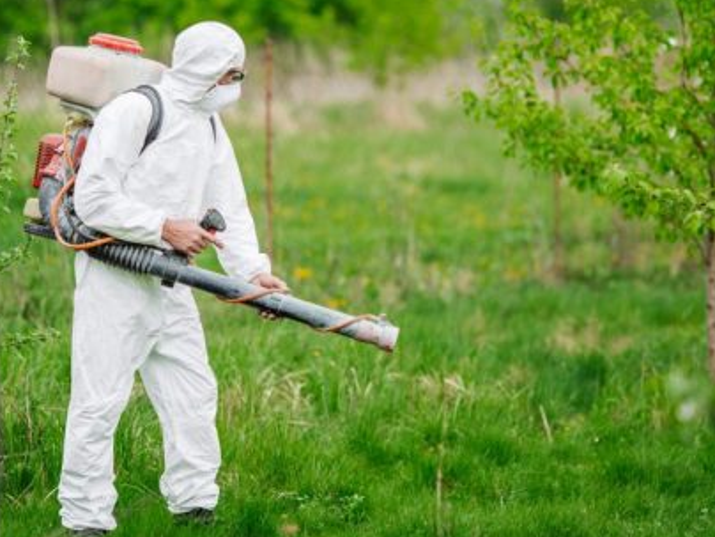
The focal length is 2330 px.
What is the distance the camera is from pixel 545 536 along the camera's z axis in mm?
10132

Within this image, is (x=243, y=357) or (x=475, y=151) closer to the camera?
(x=243, y=357)

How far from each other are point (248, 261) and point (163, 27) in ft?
174

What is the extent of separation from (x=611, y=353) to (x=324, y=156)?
18710 mm

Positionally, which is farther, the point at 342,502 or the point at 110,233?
the point at 342,502

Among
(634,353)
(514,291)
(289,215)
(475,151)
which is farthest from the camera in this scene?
(475,151)

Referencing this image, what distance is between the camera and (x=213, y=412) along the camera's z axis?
980 centimetres

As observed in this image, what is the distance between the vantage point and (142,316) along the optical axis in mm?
9297

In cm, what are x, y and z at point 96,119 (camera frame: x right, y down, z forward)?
(-103, -59, 922)

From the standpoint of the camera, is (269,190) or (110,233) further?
(269,190)

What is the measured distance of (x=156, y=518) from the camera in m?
9.66

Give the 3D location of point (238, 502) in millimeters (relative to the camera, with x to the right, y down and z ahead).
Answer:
(-528, 1033, 10306)

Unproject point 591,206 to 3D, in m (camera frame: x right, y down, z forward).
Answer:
(2.54, -0.67, 25.19)

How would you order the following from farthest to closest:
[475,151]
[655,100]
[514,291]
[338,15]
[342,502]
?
[338,15] > [475,151] > [514,291] > [655,100] > [342,502]

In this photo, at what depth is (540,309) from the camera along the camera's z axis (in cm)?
1782

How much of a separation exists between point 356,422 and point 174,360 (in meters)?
2.91

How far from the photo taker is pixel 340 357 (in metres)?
14.1

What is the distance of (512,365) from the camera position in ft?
47.5

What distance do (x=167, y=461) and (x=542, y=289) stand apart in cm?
933

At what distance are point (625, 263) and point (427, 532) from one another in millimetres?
10804

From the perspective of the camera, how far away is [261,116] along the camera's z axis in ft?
118

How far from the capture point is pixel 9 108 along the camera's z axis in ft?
31.5

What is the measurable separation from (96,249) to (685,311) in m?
9.07
